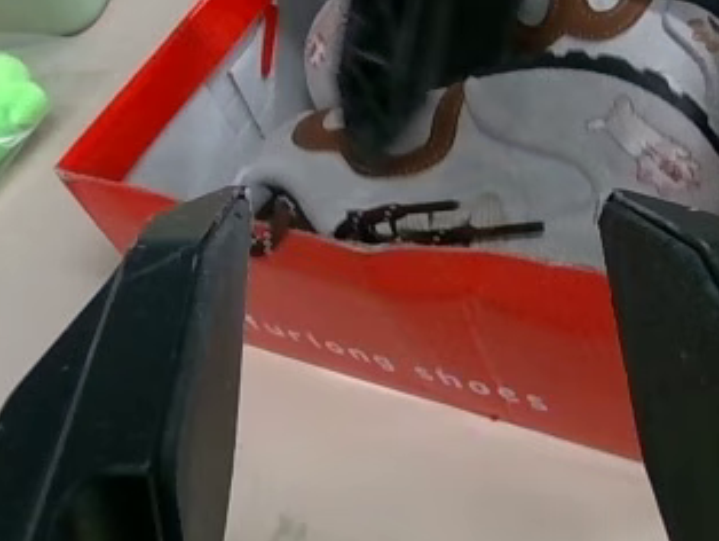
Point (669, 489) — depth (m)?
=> 0.085 metres
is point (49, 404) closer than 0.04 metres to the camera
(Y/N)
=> N
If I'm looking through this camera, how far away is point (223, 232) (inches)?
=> 3.3 inches
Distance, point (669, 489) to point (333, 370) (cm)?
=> 21.1 centimetres
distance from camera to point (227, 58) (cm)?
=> 33.1 centimetres
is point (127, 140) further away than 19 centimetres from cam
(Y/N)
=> Y
